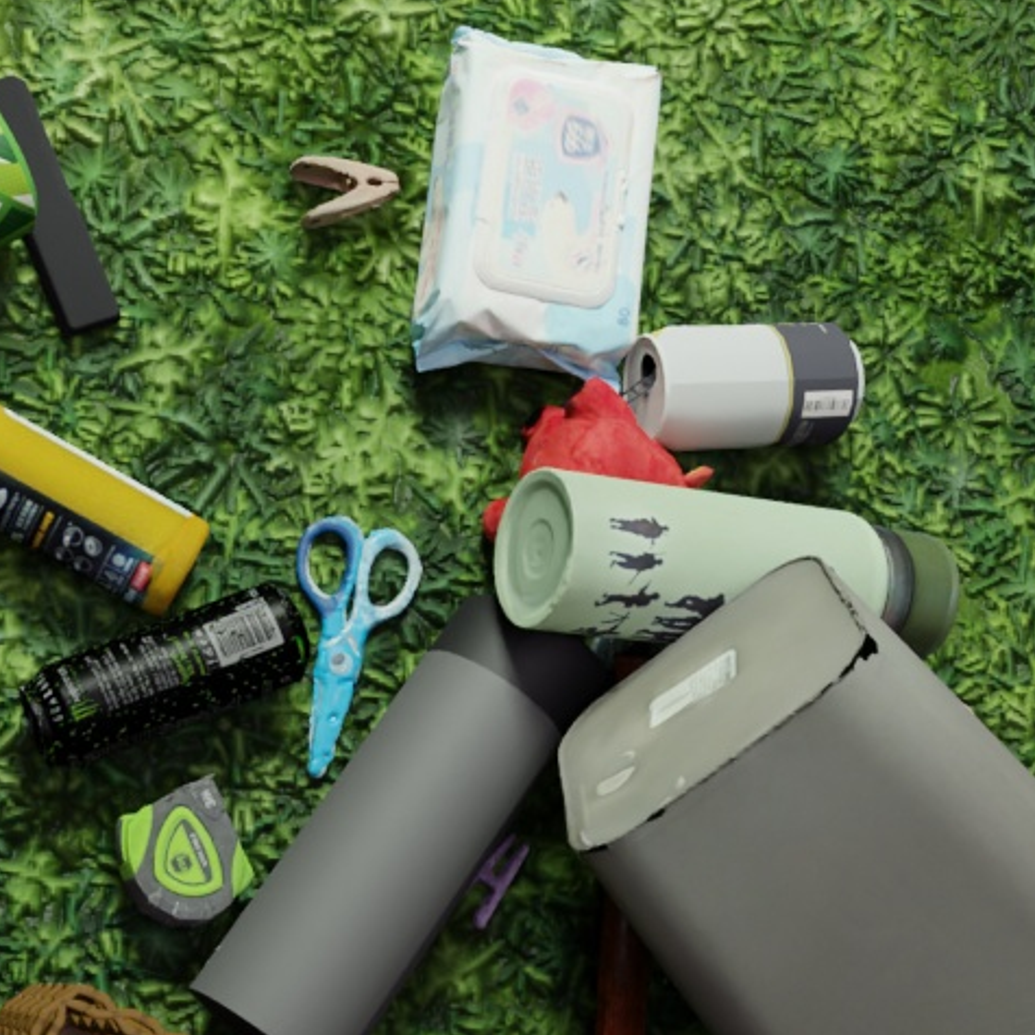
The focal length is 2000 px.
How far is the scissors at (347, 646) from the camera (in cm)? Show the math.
Edges: (315, 522), (327, 770)
True size across the view ≈ 12.6 cm
Size in the image = sqrt((327 - 315)^2 + (770 - 522)^2) = 248 px
Distance = focal length * true size / size in the image = 2000 * 12.6 / 248 = 101.6 cm
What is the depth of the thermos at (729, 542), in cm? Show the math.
Edges: (494, 542), (958, 601)
True size across the view ≈ 22.7 cm
Size in the image = sqrt((958 - 494)^2 + (601 - 542)^2) = 468 px
Distance = focal length * true size / size in the image = 2000 * 22.7 / 468 = 97.0 cm
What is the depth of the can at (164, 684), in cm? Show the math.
Edges: (26, 726), (303, 623)
True size across the view ≈ 14.2 cm
Size in the image = sqrt((303 - 26)^2 + (726 - 623)^2) = 296 px
Distance = focal length * true size / size in the image = 2000 * 14.2 / 296 = 95.9 cm
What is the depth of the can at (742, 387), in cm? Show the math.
Edges: (621, 392), (864, 381)
True size across the view ≈ 12.8 cm
Size in the image = sqrt((864 - 621)^2 + (392 - 381)^2) = 243 px
Distance = focal length * true size / size in the image = 2000 * 12.8 / 243 = 105.3 cm
